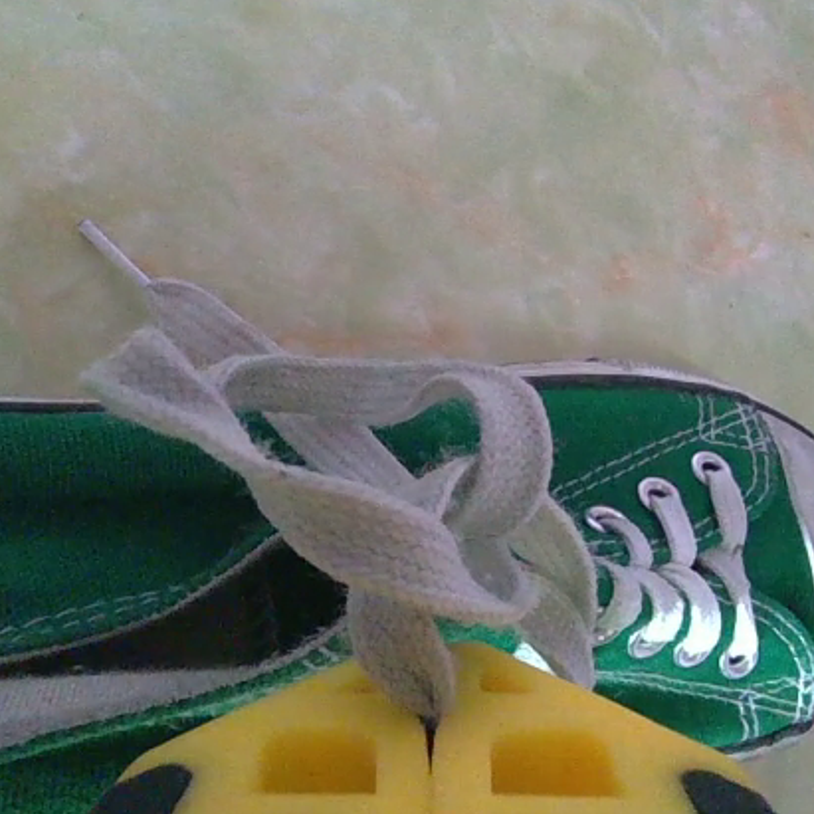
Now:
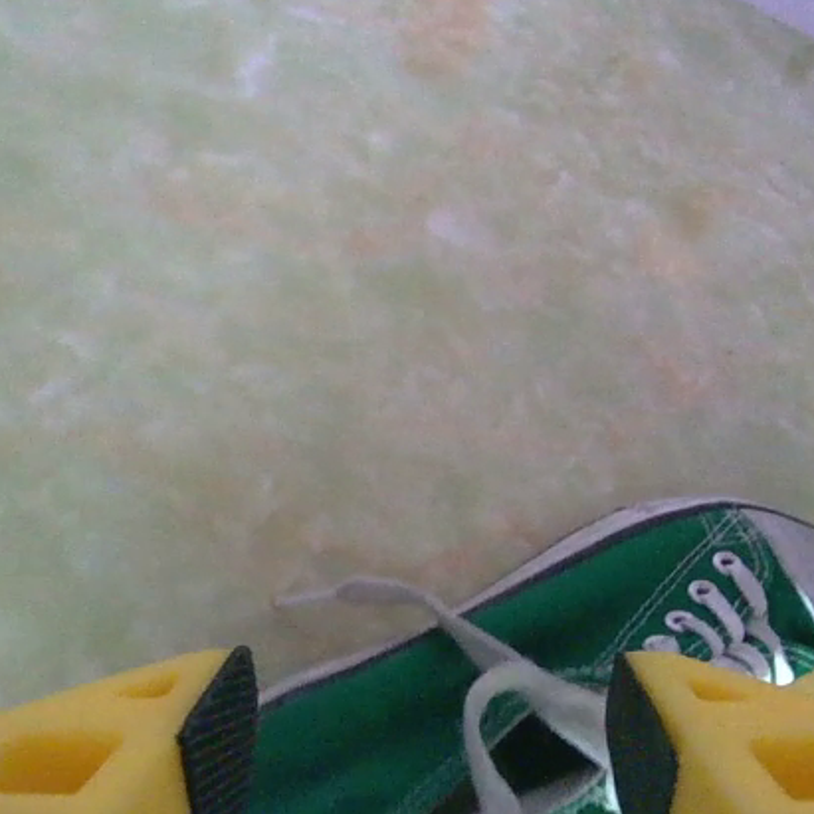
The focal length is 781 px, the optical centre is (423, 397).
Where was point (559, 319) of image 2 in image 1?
[597, 102]
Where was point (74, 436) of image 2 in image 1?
out of view
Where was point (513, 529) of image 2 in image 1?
[434, 338]
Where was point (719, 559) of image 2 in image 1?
[702, 460]
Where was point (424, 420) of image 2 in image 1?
[355, 150]
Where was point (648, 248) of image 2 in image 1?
[747, 68]
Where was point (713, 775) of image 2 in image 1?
on the gripper
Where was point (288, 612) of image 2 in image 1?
[38, 327]
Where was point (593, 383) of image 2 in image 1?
[614, 198]
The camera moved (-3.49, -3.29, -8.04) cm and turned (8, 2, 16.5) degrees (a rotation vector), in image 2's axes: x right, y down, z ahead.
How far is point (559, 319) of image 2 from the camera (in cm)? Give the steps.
Same point in image 1: (597, 102)
Lens distortion: small
With the camera's turn undone = (597, 102) rotated by (-8, -2, -16.5) degrees = (491, 190)
Parallax in y = 190 - 319 = -129 px
Pixels from centre = 190 - 397 = -207 px
Depth = (focal length * move down - pixels from centre * move ahead) / parallax = (781 * (-3.29) - (-207) * (-8.04)) / (-129) = (-2569.49 - 1664.28) / (-129) = -4233.77 / (-129) = 32.8 cm
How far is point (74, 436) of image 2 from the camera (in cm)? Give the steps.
Same point in image 1: out of view, so can't triangulate
Estimated depth ≈ 21.4 cm
